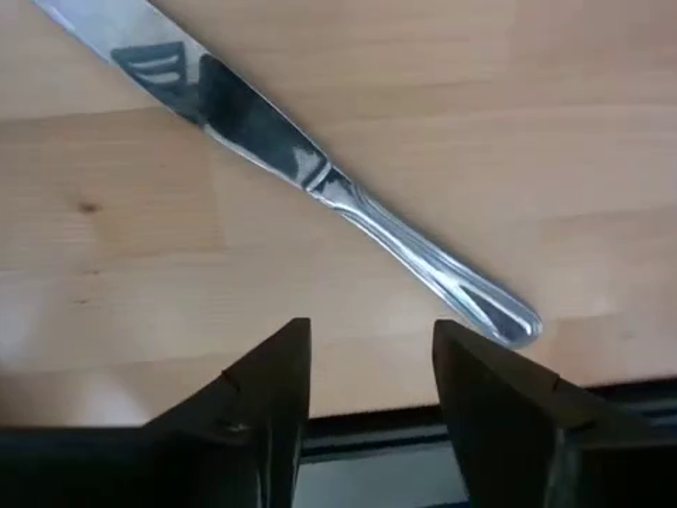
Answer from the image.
- Find the depth of the table knife @ 312,162. Answer in inches. A rough figure will do.
= 5
- Say the depth of point 601,147. Answer in inches. A rough figure will do.
= 6
- camera to point 295,385 distance pls
Answer in inches. A rough figure will do.
= 3
- Which of point 288,250 and point 533,67 is at the greater distance from the camera?
= point 288,250
- Distance of point 515,226 from the lens? Answer in inches. A rough figure will do.
= 7
